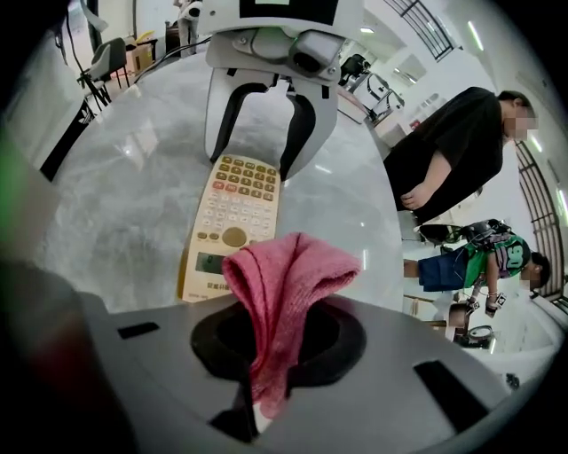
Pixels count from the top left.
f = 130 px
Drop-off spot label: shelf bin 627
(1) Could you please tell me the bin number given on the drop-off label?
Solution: The bin number is 627.
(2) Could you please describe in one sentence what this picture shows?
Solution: A wide-angle view shows a gripper holding a pink cloth above a shiny grey table, with another gripper at a yellowish calculator and people standing in the room to the right.
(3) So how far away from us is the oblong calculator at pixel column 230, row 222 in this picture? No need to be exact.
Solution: 11 cm
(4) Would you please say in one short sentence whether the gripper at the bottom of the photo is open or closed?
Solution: It is closed on the cloth it is holding.
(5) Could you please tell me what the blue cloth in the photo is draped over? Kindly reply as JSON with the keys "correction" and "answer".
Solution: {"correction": "The cloth is pink, not blue.", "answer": "It is held in the dark jaws of the gripper at the bottom of the photo."}
